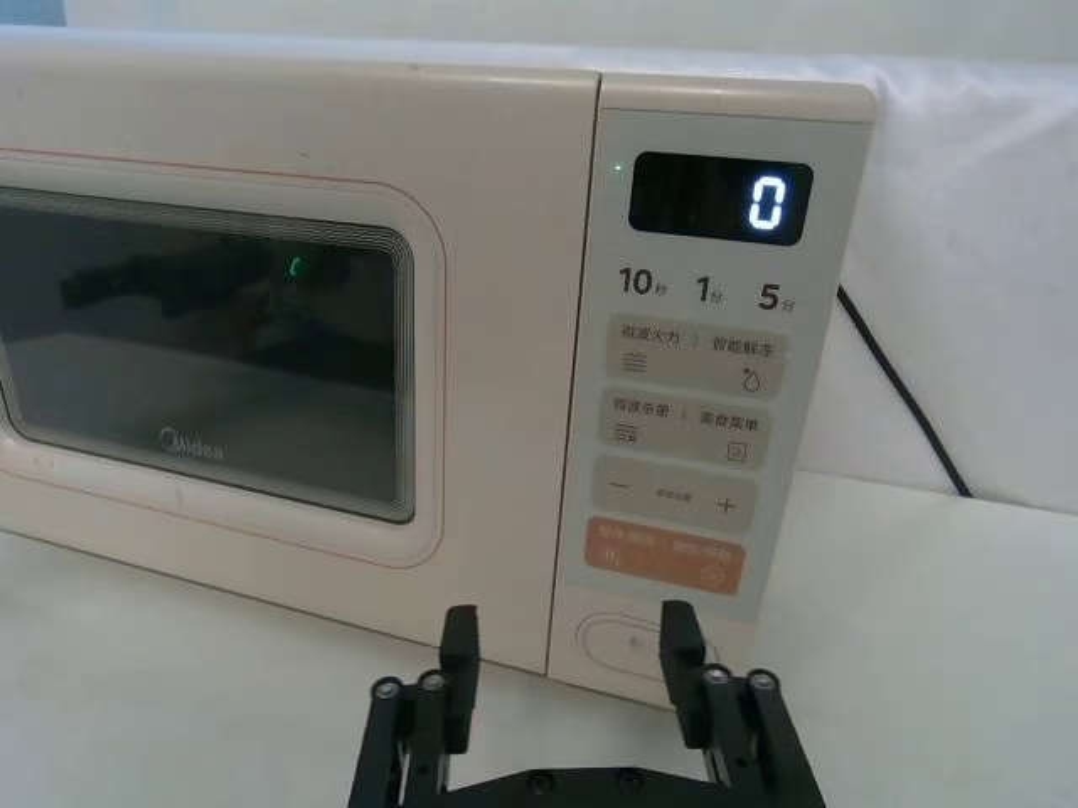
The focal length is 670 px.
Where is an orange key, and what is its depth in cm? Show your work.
Position in the image: (669, 561)
Opposite edges: (587, 539), (742, 571)
Size in the image = sqrt((742 - 587)**2 + (571 - 539)**2) = 158 px
True size ~ 5.9 cm
Depth = focal length * true size / size in the image = 670 * 5.9 / 158 = 25.0 cm
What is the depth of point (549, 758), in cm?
27.2
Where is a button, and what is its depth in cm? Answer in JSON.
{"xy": [644, 637], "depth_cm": 26.7}
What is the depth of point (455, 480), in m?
0.27
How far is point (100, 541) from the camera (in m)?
0.35
